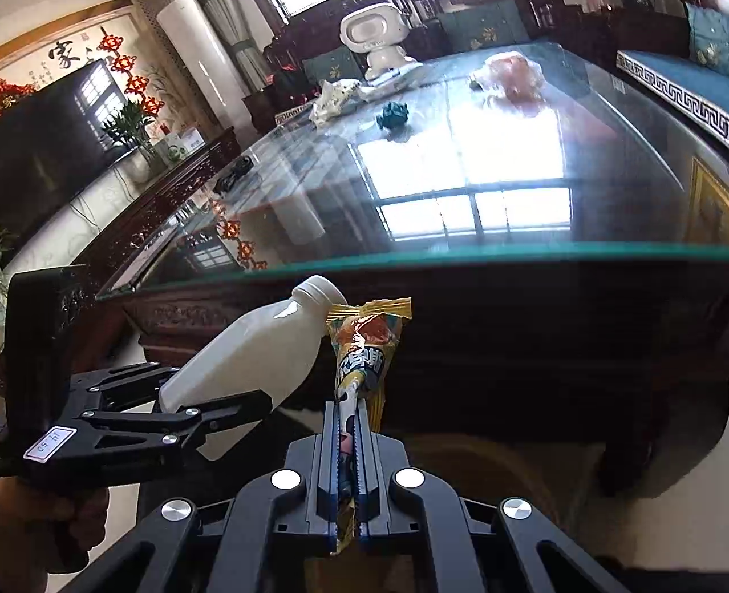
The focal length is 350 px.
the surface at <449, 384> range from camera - 0.344 metres
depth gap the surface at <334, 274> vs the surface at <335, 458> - 0.182 metres
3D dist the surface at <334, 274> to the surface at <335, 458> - 0.193 metres
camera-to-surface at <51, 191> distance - 1.415 metres
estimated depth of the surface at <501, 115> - 0.408 metres
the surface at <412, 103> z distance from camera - 0.617 metres
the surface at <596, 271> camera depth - 0.186 metres
